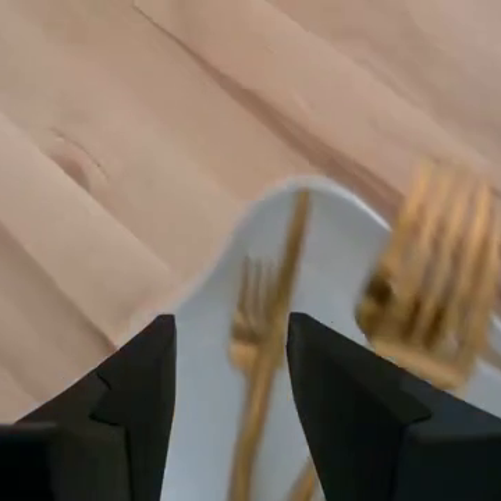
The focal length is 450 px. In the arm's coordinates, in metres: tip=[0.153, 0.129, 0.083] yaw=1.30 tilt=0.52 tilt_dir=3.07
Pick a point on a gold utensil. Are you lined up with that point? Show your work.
Gold utensil: at (267, 280)
Spot straight below the gripper: (244, 325)
Gap right in the image ≈ 0.012 m
Gap up in the image ≈ 0.021 m
Image right, in the arm's axes = (cos(yaw), sin(yaw)) = (cos(1.30), sin(1.30)) = (0.267, 0.964)
Image up, in the arm's axes = (-sin(yaw), cos(yaw)) = (-0.964, 0.267)
Move = gap right × image right + gap up × image up = 0.012 × (0.267, 0.964) + 0.021 × (-0.964, 0.267) = (-0.017, 0.017) m
Goal = tip + move = (0.153, 0.129) + (-0.017, 0.017) = (0.136, 0.146) m
Length of the move = √((-0.017)² + 0.017²) = 0.024 m
Lined up (within 0.02 m)? 0.024 ≥ 0.02, so no
